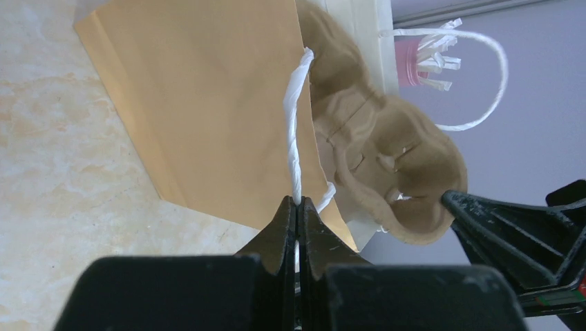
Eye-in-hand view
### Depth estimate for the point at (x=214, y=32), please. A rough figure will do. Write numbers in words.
Nineteen centimetres

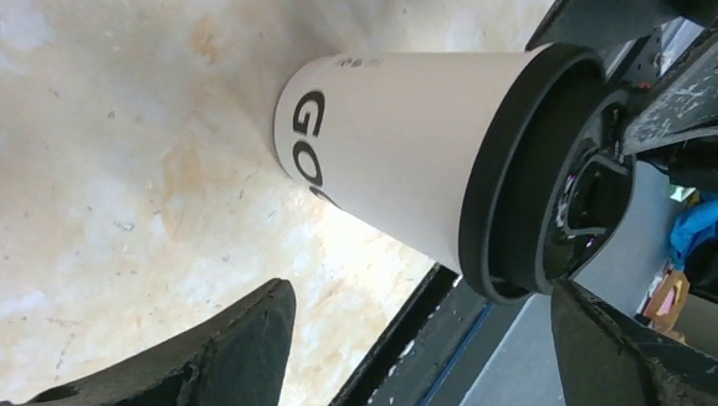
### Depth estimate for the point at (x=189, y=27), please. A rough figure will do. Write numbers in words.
Twenty centimetres

